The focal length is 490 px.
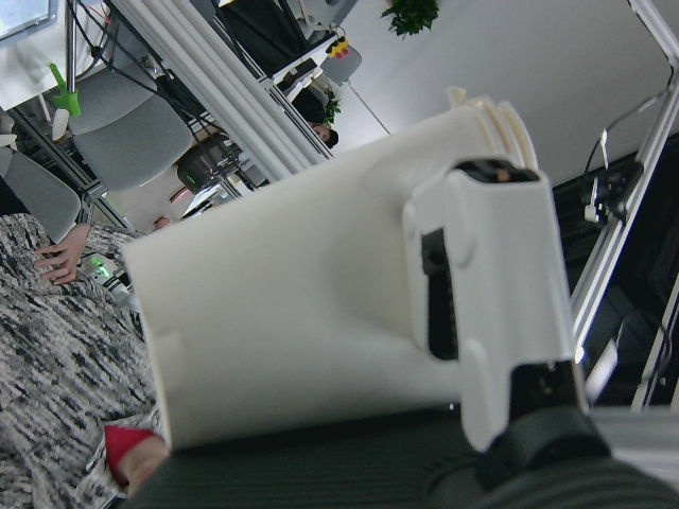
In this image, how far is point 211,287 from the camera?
0.253 metres

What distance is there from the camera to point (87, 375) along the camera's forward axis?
42.16 inches

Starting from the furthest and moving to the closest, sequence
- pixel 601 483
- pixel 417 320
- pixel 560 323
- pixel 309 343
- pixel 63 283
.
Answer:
pixel 63 283
pixel 309 343
pixel 417 320
pixel 560 323
pixel 601 483

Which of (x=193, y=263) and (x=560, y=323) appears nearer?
(x=560, y=323)

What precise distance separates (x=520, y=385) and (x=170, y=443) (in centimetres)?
16.2

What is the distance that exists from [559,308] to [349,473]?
9.3cm

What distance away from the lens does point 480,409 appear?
129 millimetres

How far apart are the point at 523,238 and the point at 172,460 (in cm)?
18.6

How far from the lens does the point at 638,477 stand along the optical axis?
0.099 metres

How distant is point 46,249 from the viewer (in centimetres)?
105.5

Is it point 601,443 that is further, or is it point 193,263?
point 193,263

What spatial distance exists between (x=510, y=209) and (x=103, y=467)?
114.4 cm

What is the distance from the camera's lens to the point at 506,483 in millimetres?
105

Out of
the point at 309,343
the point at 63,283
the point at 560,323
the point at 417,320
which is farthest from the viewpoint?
the point at 63,283

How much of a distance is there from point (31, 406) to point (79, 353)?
138mm

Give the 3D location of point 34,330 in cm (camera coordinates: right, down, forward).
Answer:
(-63.2, 14.9, 101.2)

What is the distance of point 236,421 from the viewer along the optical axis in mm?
197

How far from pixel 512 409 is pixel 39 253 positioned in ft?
3.813

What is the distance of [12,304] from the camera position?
0.988 metres

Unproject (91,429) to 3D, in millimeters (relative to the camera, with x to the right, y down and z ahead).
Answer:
(-530, 366, 1043)

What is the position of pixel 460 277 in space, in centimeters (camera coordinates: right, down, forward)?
(3.3, 0.5, 13.4)

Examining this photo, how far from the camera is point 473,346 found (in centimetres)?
12.9

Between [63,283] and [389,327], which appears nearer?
[389,327]
